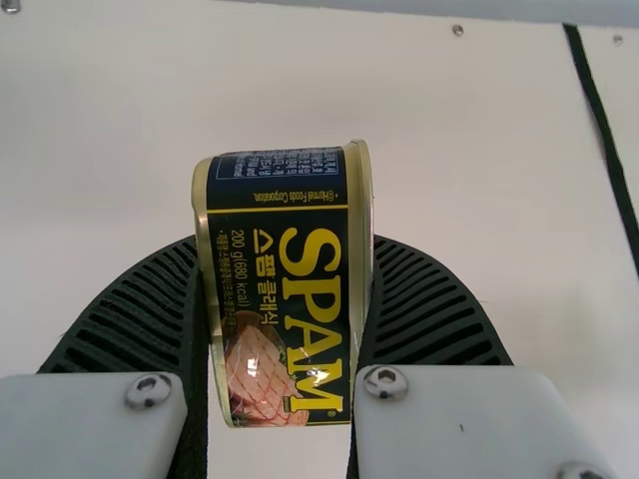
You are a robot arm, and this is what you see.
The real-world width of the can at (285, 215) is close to 4.7 cm.
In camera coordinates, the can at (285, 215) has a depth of 10.6 cm.
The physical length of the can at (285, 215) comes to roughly 8.5 cm.
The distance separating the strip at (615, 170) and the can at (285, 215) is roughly 52.5 cm.
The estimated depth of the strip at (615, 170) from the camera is 47.1 cm.
